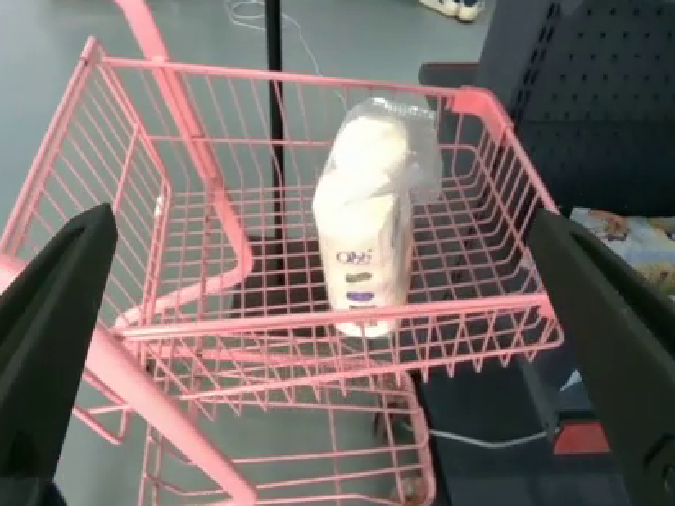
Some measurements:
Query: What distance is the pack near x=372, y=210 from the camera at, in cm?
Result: 43.7cm
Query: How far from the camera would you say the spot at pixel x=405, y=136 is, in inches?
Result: 19.5in
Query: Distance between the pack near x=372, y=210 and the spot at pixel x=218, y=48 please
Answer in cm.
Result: 182.3cm
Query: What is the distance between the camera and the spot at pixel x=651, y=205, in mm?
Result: 791mm
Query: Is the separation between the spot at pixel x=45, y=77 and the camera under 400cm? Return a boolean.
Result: true
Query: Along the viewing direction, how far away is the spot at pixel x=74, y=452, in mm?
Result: 980mm
